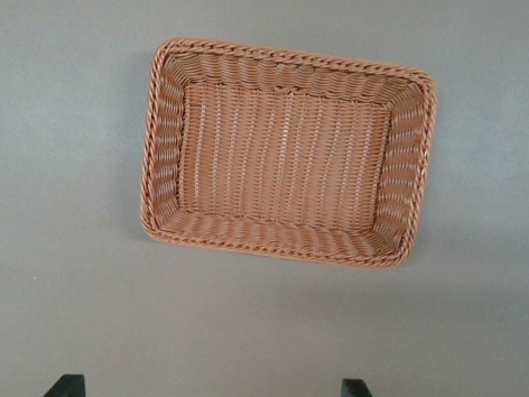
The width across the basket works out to 245 mm.
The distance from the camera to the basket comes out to 586 mm.
